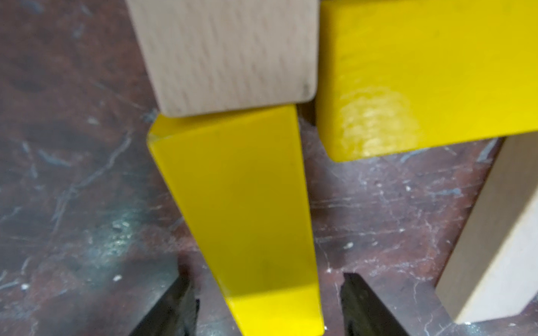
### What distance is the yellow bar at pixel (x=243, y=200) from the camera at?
59 millimetres.

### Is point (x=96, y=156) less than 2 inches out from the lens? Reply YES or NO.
NO.

